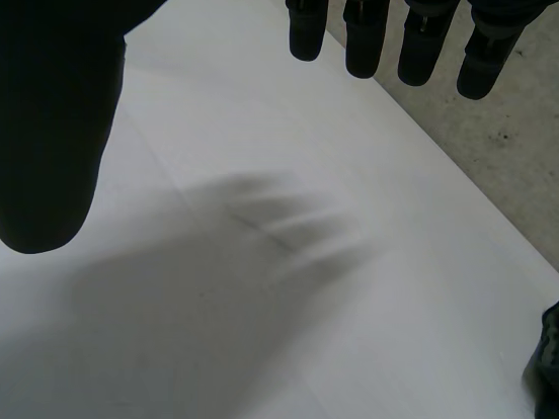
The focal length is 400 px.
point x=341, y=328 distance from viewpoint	201mm.
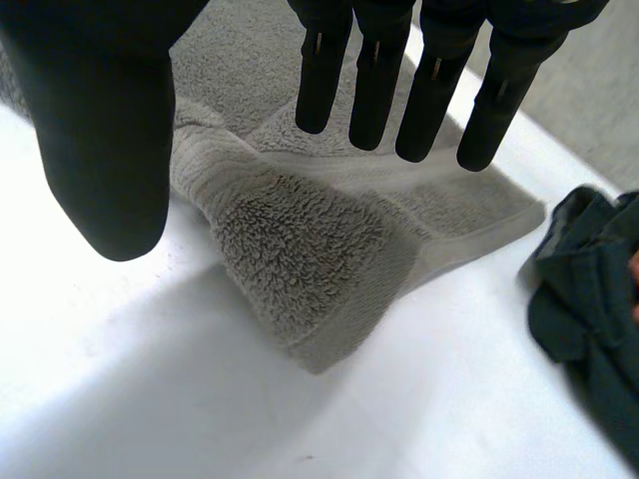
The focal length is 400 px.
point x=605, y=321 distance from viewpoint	215mm.
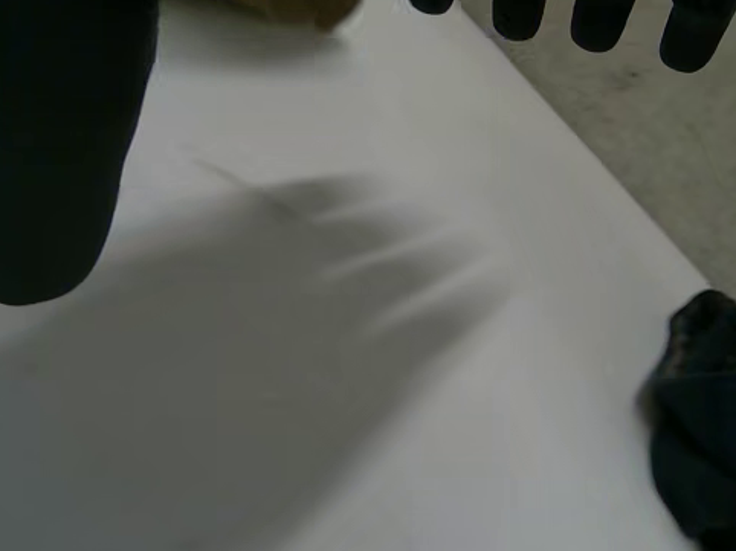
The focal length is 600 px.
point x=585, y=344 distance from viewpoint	303mm.
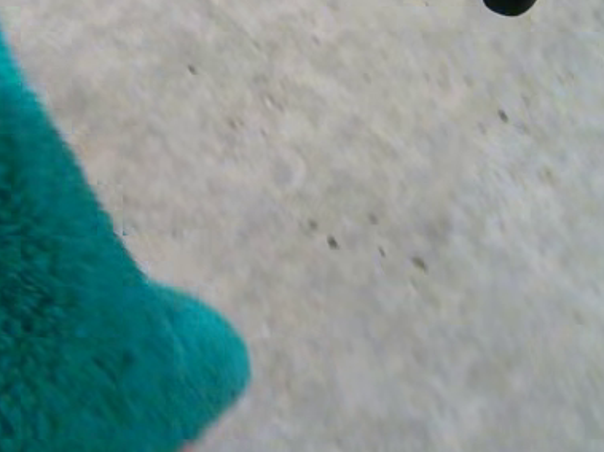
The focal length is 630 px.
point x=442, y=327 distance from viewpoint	553mm.
